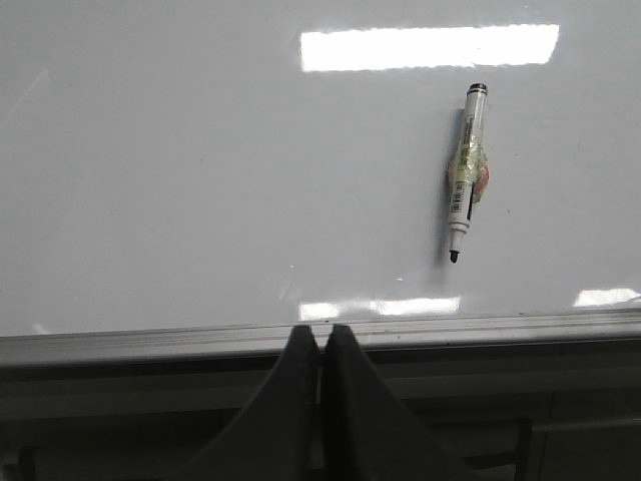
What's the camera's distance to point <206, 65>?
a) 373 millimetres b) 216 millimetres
a
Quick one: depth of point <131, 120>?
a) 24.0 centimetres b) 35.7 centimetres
b
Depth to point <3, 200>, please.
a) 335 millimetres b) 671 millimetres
a
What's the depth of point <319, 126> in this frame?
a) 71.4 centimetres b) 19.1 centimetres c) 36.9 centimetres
c
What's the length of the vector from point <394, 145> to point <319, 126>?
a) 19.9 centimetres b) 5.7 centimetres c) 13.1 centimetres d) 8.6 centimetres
b
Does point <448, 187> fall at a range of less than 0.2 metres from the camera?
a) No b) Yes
a
